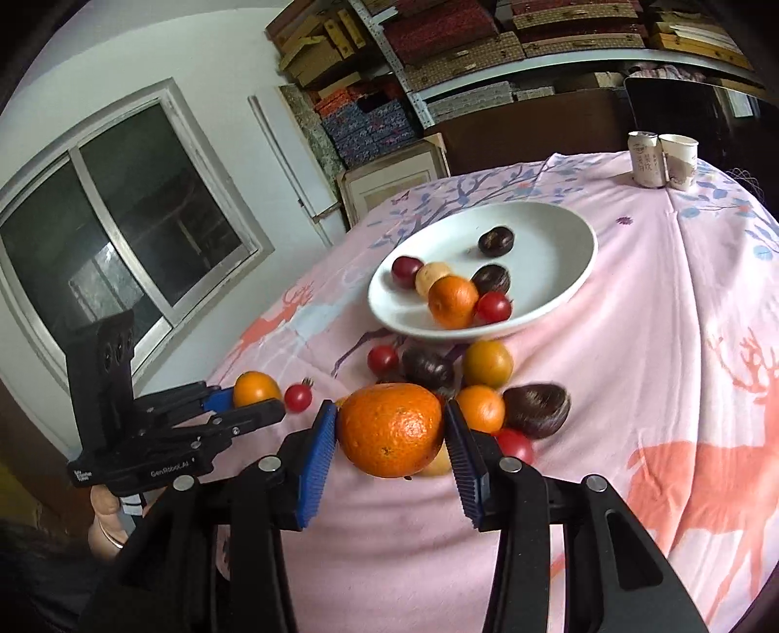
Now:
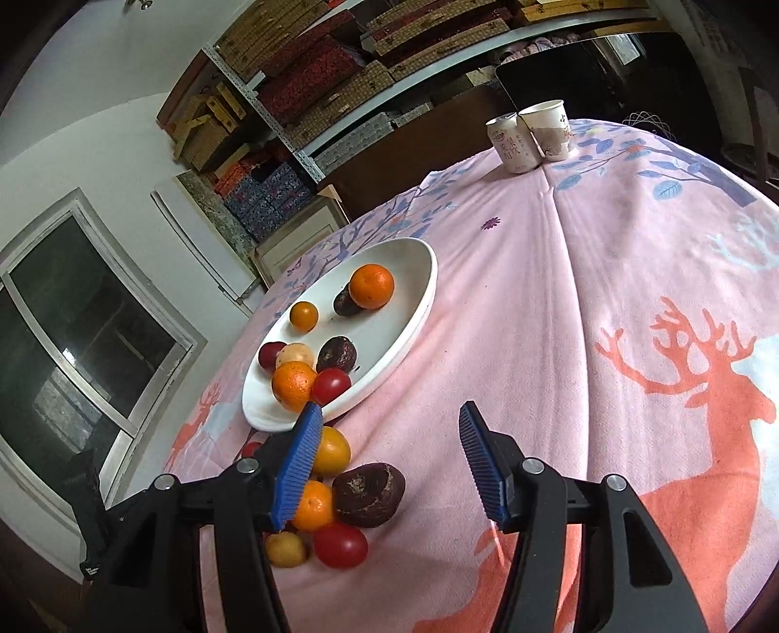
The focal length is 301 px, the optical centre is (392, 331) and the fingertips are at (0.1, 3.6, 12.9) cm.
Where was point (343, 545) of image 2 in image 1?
[517, 450]
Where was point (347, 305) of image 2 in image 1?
[494, 245]
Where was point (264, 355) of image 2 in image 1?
[397, 266]
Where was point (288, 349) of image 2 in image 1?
[435, 266]
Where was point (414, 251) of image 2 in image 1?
[566, 219]
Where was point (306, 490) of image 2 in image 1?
[477, 395]
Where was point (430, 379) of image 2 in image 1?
[582, 326]
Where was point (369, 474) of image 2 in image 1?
[545, 390]
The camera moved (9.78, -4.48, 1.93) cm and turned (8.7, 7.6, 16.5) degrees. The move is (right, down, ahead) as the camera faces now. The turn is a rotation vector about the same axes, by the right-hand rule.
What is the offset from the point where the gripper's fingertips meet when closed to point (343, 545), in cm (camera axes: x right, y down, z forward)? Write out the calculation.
In image 1: (517, 450)
Lens distortion: too large to triangulate
Depth by eye ≈ 12.8 cm
Right of the camera ≈ -2.6 cm
Down from the camera ≈ 11.4 cm
Offset = (right, down, depth) - fingertips = (-2.6, 11.4, 12.8) - (0.1, 3.6, 12.9) = (-2.7, 7.8, -0.1) cm
If I closed now, would that point be between the fingertips? no
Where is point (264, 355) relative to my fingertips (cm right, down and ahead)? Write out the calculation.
In image 1: (397, 266)
Lens distortion: too large to triangulate
Depth by eye ≈ 32.4 cm
Right of the camera ≈ -14.8 cm
Down from the camera ≈ 2.8 cm
Offset = (right, down, depth) - fingertips = (-14.8, 2.8, 32.4) - (0.1, 3.6, 12.9) = (-14.9, -0.8, 19.5) cm
If I closed now, would that point be between the fingertips? no
